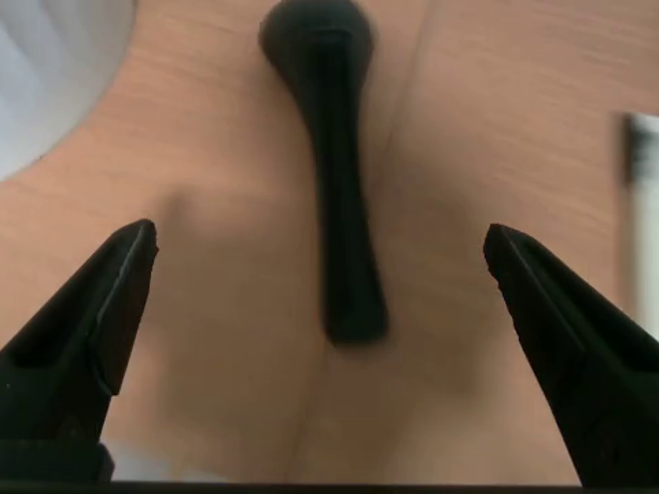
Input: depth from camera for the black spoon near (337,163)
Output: It's about 18.9 cm away.
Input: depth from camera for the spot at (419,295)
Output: It's about 19.4 cm away.
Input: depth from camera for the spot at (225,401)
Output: It's about 17.0 cm away.
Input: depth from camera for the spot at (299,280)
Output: It's about 18.9 cm away.
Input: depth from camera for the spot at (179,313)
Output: It's about 17.7 cm away.
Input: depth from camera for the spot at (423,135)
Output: It's about 21.2 cm away.
